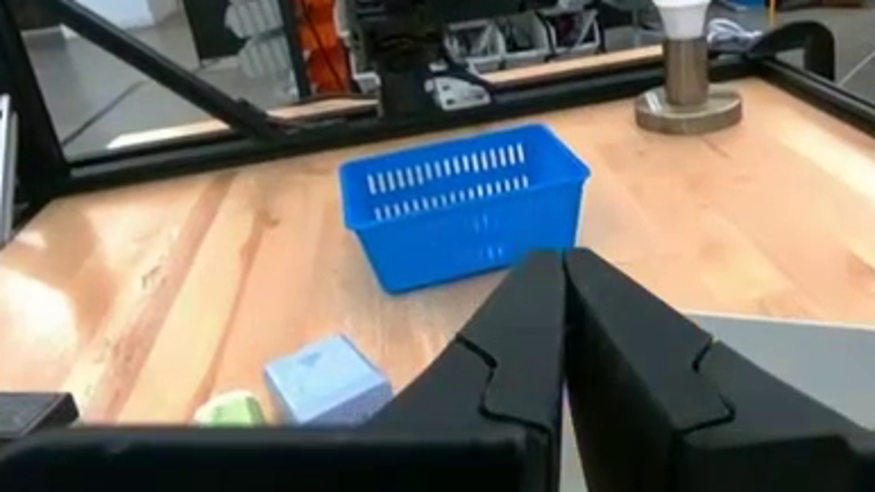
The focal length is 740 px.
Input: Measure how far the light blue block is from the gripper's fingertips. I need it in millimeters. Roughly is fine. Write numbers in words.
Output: two hundred fifty-nine millimetres
